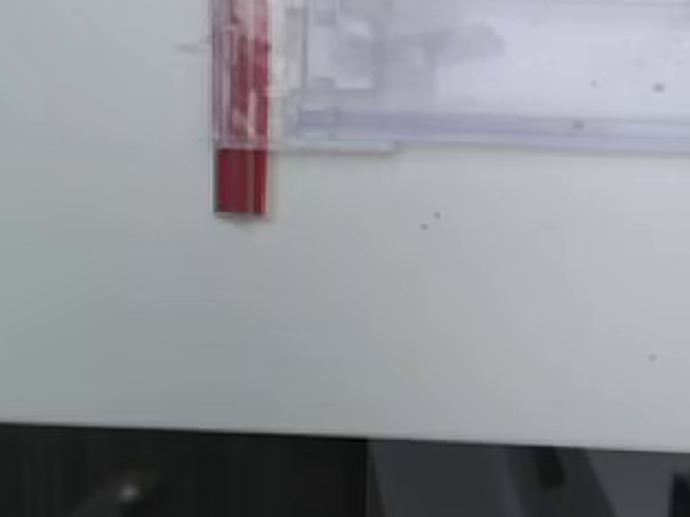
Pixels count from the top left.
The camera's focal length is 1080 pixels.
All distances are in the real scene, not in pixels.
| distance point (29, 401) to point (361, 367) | 7.1 cm |
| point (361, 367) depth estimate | 23.1 cm |
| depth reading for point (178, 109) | 22.1 cm |
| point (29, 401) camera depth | 23.5 cm |
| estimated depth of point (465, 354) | 23.0 cm |
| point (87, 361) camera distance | 23.3 cm |
